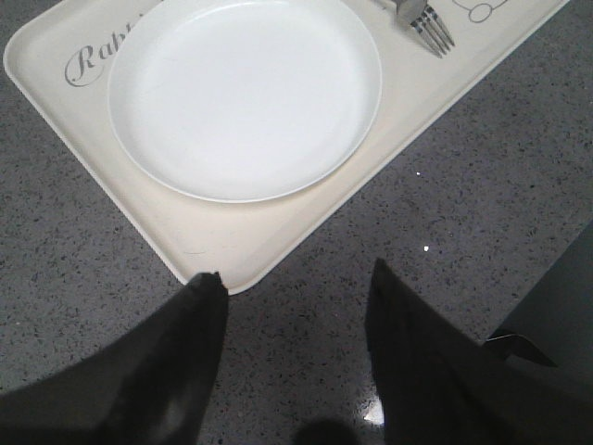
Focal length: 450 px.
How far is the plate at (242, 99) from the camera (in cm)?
29.9
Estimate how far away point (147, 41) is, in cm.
33.3
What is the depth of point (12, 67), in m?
0.334
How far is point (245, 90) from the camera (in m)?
0.324
